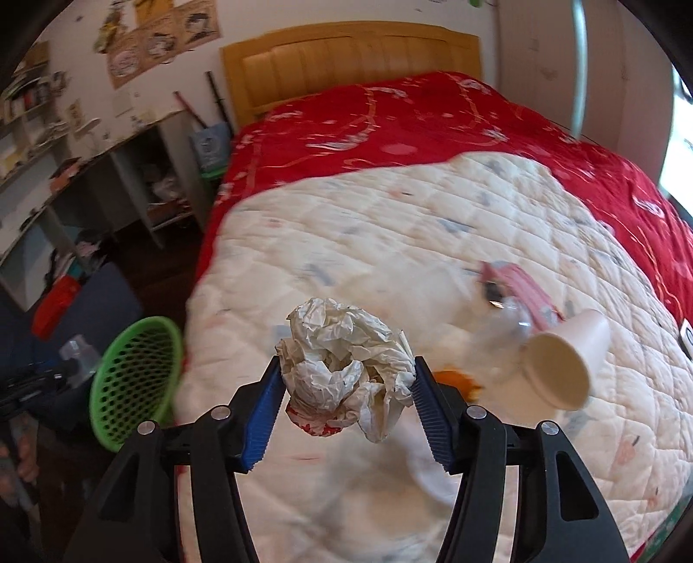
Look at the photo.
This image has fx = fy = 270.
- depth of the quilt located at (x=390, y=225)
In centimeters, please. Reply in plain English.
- The quilt located at (x=390, y=225) sits about 36.7 cm away.
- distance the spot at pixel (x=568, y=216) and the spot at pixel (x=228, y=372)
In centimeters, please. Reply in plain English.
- Roughly 61.9 cm in a straight line.
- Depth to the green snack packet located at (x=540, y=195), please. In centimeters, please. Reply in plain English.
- I don't see the green snack packet anywhere in the frame.
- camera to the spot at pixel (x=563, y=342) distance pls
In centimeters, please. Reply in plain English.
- 14.9 cm, roughly.
